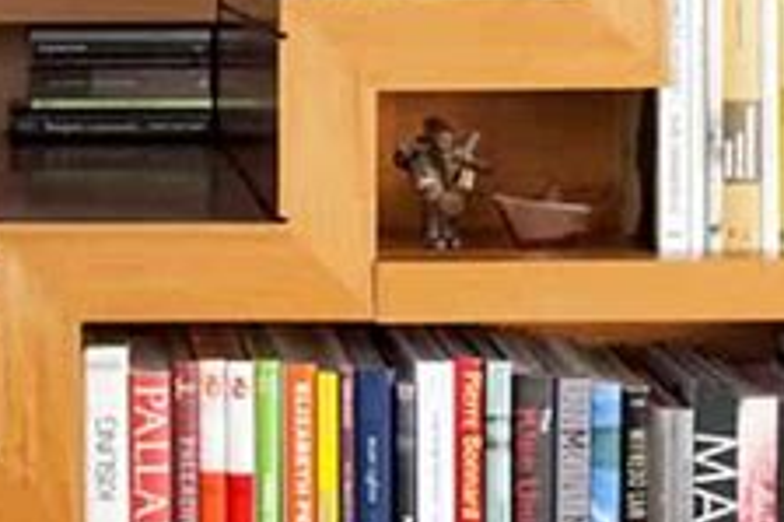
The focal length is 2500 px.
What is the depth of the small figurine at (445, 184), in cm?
208.1
